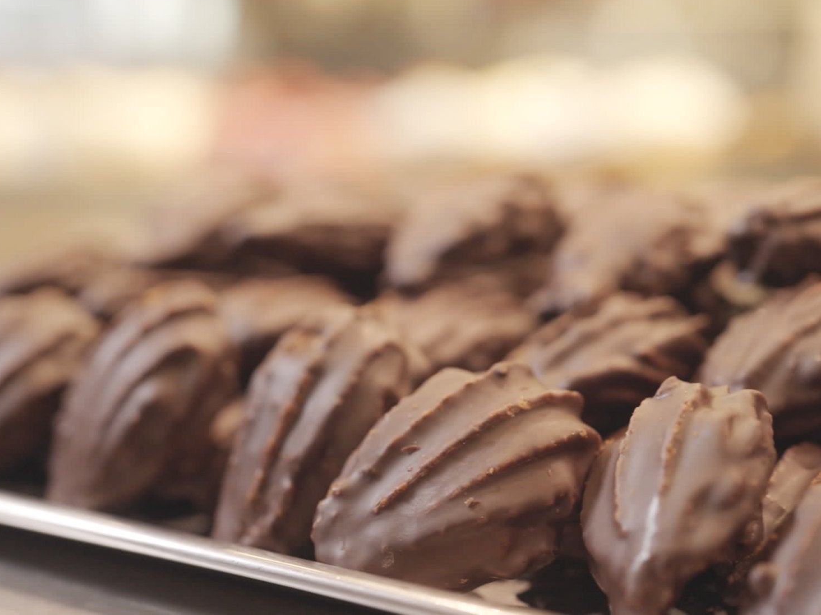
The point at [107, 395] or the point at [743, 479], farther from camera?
The point at [107, 395].
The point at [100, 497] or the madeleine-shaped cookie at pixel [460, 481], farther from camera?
The point at [100, 497].
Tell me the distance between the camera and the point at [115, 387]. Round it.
~14 inches.
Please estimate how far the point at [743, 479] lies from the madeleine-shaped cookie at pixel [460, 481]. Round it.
~2 inches.
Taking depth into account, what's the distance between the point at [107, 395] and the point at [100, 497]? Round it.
~1 inch.
